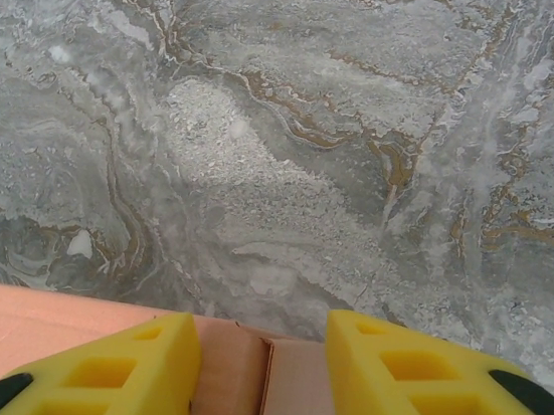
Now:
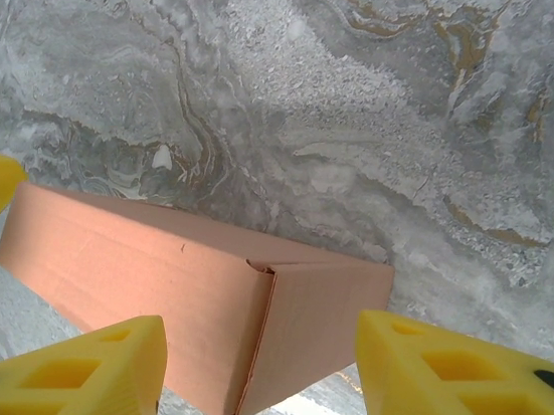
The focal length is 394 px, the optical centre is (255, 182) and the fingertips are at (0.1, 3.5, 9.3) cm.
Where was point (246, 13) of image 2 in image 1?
[188, 106]
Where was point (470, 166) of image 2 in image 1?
[405, 275]
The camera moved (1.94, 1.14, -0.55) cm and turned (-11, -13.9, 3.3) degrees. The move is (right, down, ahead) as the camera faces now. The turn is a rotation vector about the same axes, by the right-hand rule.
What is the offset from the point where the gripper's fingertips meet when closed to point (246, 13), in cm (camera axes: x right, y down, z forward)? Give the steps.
In image 1: (188, 106)
Lens distortion: small
With the camera's turn undone = (188, 106) rotated by (11, 13.9, -3.3) degrees = (277, 26)
Parallax in x = 277 - 246 = 31 px
Pixels from centre = 277 - 255 = 22 px
Depth = (focal length * move right - pixels from centre * move ahead) / parallax = (394 * 1.94 - 22 * (-0.55)) / 31 = (764.36 - (-12.1)) / 31 = 776.46 / 31 = 25.0 cm
Right of the camera = (x - centre x) * depth / focal length = (246 - 255) * 25.0 / 394 = -0.6 cm
Down from the camera = (y - centre y) * depth / focal length = (13 - 182) * 25.0 / 394 = -10.7 cm
Offset = (right, down, depth) - fingertips = (-0.6, -10.7, 25.0) - (0.1, 3.5, 9.3) = (-0.7, -14.2, 15.7) cm
Is that point where the fingertips would close? no
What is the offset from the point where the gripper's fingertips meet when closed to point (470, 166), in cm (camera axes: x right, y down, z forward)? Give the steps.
In image 1: (405, 275)
Lens distortion: small
With the camera's turn undone = (405, 275) rotated by (11, 13.9, -3.3) degrees = (526, 192)
Parallax in x = 526 - 470 = 56 px
Pixels from centre = 526 - 255 = 271 px
Depth = (focal length * move right - pixels from centre * move ahead) / parallax = (394 * 1.94 - 271 * (-0.55)) / 56 = (764.36 - (-149.05)) / 56 = 913.41 / 56 = 16.3 cm
Right of the camera = (x - centre x) * depth / focal length = (470 - 255) * 16.3 / 394 = 8.9 cm
Down from the camera = (y - centre y) * depth / focal length = (166 - 182) * 16.3 / 394 = -0.7 cm
Offset = (right, down, depth) - fingertips = (8.9, -0.7, 16.3) - (0.1, 3.5, 9.3) = (8.8, -4.2, 7.0) cm
Is that point where the fingertips would close? no
